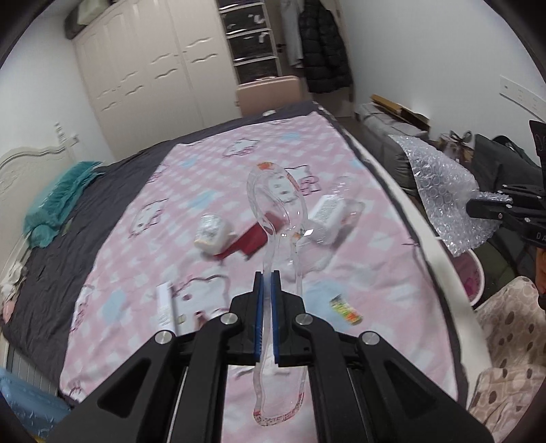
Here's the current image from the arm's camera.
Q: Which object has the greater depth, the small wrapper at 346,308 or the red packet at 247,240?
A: The red packet.
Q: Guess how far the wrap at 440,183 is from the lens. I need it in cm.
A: 14.0 cm.
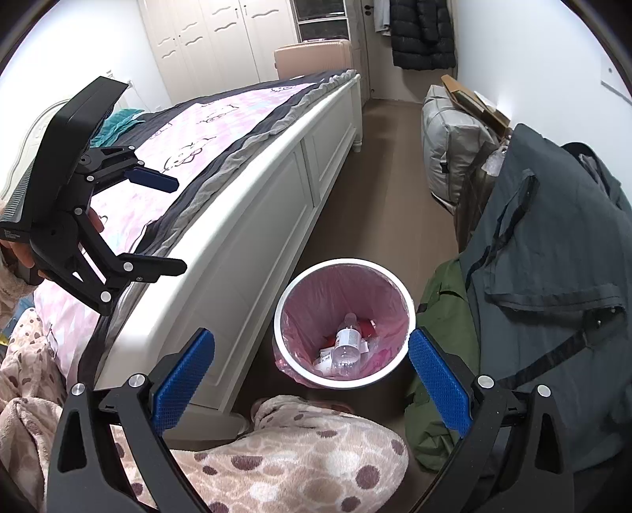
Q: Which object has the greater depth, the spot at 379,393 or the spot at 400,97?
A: The spot at 400,97.
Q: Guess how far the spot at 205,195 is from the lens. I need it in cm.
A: 35.5 cm.
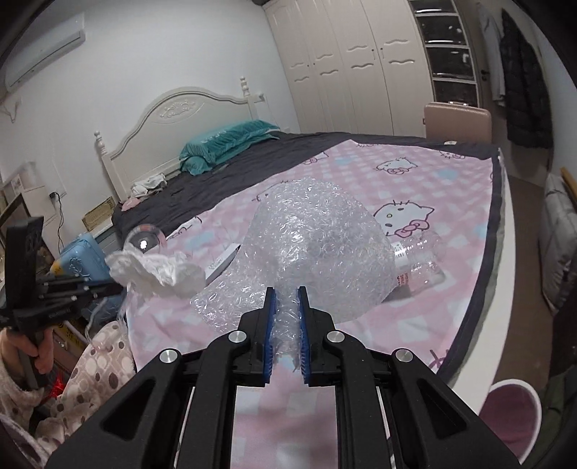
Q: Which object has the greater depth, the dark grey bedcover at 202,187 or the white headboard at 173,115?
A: The white headboard.
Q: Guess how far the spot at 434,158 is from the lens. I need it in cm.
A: 66.2 cm.
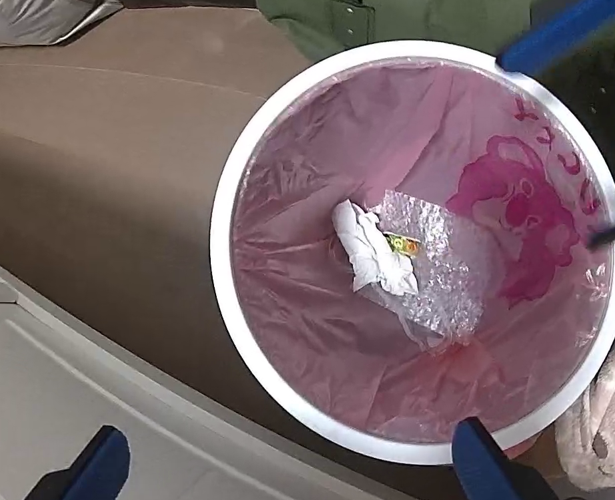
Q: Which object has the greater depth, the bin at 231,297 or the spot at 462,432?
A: The bin at 231,297.
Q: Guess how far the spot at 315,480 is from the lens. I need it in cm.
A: 31.1 cm.
